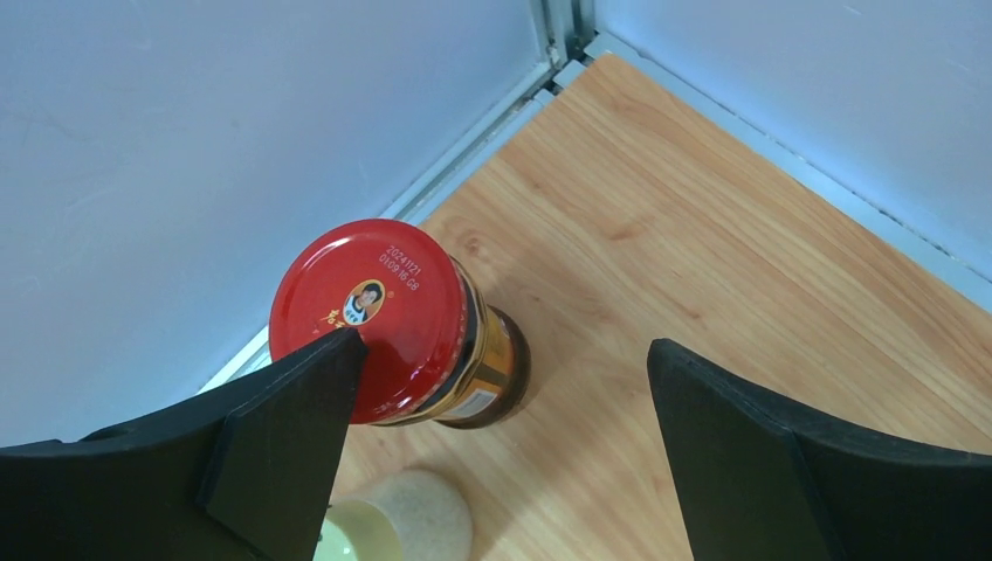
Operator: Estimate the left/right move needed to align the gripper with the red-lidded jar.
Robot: left: 4.0 centimetres
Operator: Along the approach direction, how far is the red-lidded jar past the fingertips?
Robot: 1.8 centimetres
